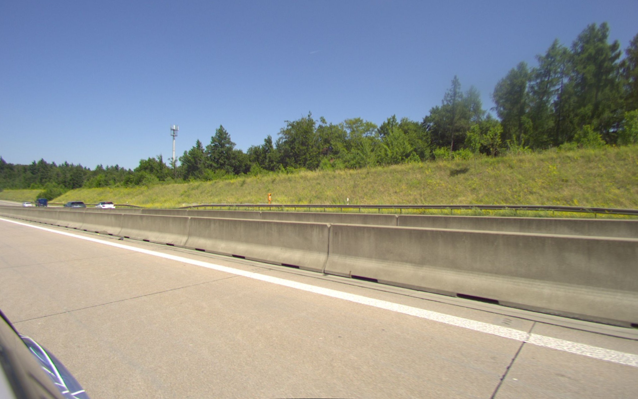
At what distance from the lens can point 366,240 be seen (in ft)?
21.2

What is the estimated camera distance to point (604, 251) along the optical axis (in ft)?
13.5

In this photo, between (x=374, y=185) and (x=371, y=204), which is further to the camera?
(x=374, y=185)

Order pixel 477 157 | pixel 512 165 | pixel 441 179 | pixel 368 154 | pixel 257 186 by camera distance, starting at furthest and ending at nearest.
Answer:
pixel 257 186 > pixel 368 154 > pixel 477 157 > pixel 441 179 > pixel 512 165

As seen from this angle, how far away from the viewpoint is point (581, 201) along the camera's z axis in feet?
74.2

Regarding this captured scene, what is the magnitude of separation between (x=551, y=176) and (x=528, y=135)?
29480 millimetres

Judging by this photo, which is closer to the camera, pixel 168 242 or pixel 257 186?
pixel 168 242

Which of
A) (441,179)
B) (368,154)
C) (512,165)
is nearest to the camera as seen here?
(512,165)

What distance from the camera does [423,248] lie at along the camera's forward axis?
569 centimetres

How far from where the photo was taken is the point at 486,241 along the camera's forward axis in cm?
504

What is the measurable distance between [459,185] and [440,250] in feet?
89.7

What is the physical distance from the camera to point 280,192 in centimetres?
4668

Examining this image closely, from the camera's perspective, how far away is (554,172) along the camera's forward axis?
1037 inches

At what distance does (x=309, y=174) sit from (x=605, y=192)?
33713 millimetres

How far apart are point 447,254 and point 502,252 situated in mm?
790

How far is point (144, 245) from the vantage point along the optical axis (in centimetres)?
1219

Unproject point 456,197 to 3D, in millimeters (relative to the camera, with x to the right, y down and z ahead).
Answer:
(12386, -76, 28776)

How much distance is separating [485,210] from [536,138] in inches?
1414

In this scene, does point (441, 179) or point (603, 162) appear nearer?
point (603, 162)

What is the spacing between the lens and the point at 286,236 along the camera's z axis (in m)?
7.84

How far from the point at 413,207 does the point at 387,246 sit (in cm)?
2069

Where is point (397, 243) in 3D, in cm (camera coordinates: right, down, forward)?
(151, 80, 598)

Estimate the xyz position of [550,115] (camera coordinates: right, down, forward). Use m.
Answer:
(37.29, -12.66, 52.40)
